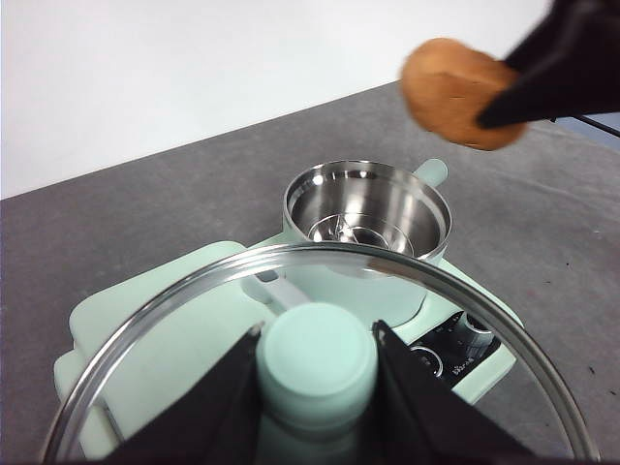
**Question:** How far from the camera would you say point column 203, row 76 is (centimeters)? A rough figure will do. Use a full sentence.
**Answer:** From the lens, point column 203, row 76 is about 69 centimeters away.

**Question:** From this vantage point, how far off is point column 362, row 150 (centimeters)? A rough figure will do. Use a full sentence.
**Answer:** Looking through the camera, point column 362, row 150 is about 76 centimeters away.

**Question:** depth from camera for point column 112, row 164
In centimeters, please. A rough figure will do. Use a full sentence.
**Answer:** From where the picture was taken, point column 112, row 164 is about 67 centimeters away.

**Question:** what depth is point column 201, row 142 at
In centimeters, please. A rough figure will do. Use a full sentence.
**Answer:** The camera sees point column 201, row 142 at a depth of 74 centimeters.

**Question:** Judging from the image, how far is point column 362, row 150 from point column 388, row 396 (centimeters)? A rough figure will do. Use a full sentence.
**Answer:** The segment joining point column 362, row 150 and point column 388, row 396 has a length of 70 centimeters.

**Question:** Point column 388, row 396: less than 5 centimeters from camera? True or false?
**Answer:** False

